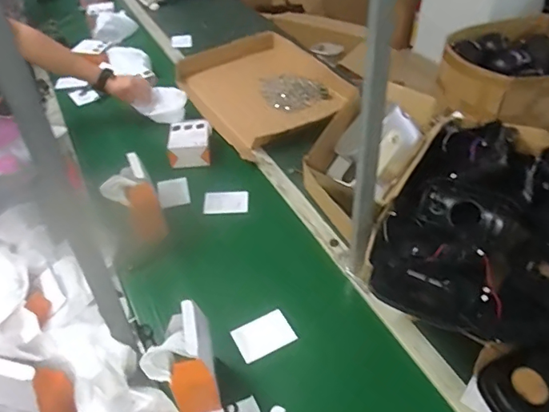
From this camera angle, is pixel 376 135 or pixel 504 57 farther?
pixel 504 57

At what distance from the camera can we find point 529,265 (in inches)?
30.53

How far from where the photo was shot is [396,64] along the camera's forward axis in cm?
211.7

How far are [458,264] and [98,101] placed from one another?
3.701 ft

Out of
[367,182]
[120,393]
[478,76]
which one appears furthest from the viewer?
[478,76]

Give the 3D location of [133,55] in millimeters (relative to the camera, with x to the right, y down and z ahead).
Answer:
(-429, -455, 1459)

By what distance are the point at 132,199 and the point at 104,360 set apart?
359 millimetres

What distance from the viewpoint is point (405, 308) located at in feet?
2.332

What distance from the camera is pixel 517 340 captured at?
0.700m

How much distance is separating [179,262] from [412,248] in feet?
1.508

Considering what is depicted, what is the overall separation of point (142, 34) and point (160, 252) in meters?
1.147

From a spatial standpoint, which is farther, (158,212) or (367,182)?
(158,212)

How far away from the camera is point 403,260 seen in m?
0.752

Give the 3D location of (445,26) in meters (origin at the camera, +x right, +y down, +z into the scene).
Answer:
(0.910, -0.957, 2.561)

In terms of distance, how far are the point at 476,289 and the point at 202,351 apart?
1.351 ft

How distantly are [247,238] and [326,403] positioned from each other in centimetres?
39.7

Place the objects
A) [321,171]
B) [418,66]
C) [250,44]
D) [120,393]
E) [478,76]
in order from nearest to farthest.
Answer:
1. [120,393]
2. [321,171]
3. [250,44]
4. [478,76]
5. [418,66]

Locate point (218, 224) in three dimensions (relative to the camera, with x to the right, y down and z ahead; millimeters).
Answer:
(-124, 40, 1076)

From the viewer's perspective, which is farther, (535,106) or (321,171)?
(535,106)

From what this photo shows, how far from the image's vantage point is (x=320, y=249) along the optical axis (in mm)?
1009

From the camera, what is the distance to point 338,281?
98.0 cm

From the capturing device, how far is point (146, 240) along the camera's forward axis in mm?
993

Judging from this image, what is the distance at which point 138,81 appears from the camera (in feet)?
4.204
